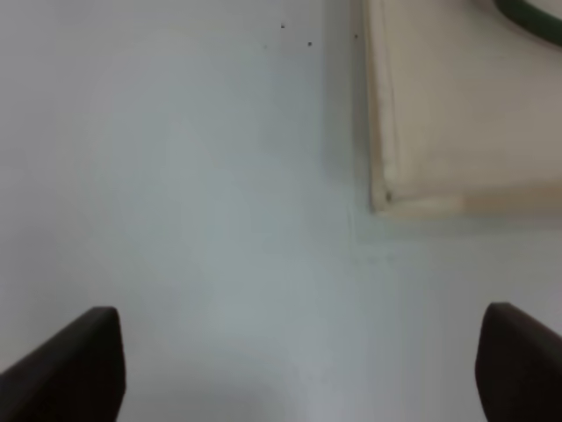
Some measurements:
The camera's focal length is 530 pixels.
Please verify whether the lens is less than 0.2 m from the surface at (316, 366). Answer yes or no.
No.
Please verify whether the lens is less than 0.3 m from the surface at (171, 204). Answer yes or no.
No.
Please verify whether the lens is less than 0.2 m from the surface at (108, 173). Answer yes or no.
No.
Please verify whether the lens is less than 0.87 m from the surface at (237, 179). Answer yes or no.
Yes.
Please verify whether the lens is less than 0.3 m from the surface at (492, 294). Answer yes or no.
No.
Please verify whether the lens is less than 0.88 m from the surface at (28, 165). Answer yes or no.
Yes.
